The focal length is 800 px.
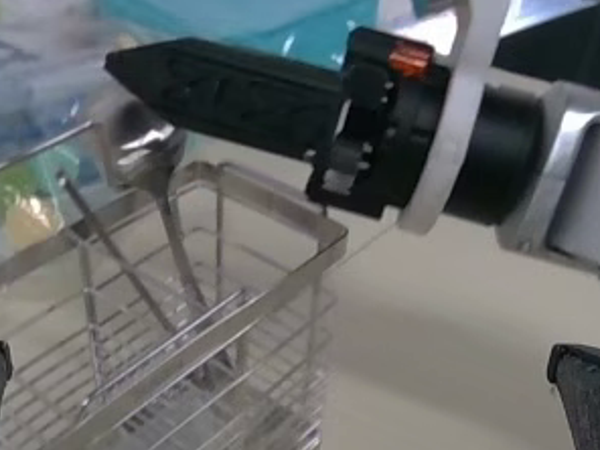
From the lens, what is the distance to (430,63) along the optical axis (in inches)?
10.23

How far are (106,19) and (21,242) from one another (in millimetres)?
278

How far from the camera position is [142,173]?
308 mm

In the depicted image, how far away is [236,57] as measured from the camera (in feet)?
0.81

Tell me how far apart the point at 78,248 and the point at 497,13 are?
161mm

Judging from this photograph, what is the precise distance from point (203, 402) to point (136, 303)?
5.0cm

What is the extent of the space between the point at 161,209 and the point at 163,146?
0.03m

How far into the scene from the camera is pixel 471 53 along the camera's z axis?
0.25 m

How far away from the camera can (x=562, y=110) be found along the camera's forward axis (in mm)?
256

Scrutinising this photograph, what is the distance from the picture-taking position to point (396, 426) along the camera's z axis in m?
0.40

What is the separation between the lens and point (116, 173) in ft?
1.01

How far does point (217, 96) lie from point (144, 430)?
0.12 metres

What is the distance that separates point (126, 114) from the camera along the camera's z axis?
30.1 centimetres

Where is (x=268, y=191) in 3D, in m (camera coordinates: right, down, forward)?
(-0.012, -0.012, 0.314)

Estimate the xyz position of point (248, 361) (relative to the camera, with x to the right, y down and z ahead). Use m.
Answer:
(-0.018, 0.047, 0.276)

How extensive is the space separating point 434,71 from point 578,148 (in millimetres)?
49

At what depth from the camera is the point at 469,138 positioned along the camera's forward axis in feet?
0.84

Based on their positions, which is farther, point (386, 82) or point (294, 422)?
point (294, 422)

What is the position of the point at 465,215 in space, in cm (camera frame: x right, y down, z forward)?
(5.3, -0.2, 27.3)
